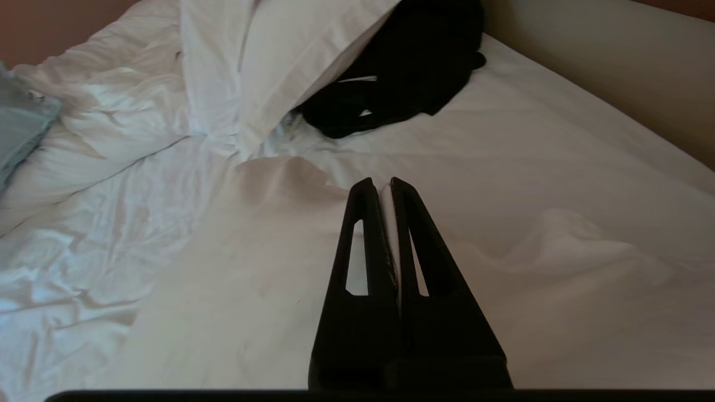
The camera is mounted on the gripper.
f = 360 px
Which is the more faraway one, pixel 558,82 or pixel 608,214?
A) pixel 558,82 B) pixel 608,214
A) pixel 558,82
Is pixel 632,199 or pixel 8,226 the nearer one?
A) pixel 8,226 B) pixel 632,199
B) pixel 632,199
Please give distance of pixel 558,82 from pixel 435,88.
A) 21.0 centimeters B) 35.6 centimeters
A) 21.0 centimeters
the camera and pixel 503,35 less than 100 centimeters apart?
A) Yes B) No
A) Yes
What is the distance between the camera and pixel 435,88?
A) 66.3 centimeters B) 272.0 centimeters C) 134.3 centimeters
A) 66.3 centimeters
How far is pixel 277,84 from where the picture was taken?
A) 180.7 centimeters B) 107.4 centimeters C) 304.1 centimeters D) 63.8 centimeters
D) 63.8 centimeters
